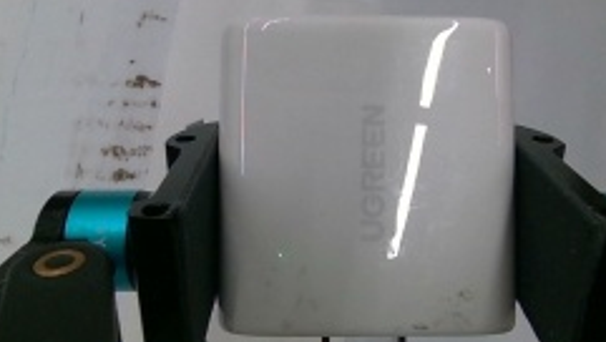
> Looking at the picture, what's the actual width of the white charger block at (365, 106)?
4 cm
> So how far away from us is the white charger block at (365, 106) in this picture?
8 cm
